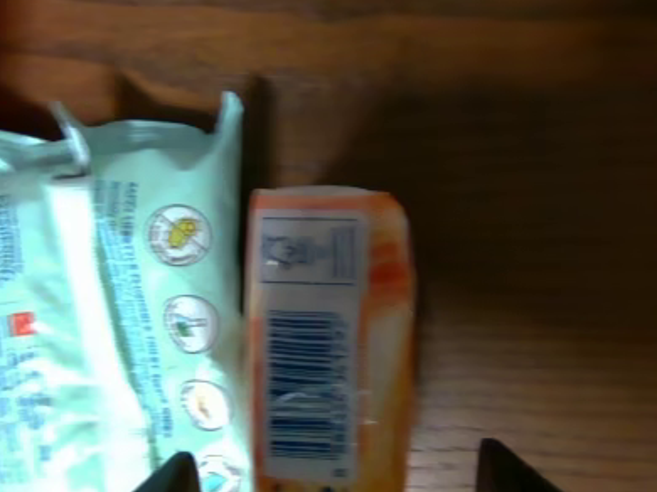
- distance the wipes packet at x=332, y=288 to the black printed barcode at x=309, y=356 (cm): 1
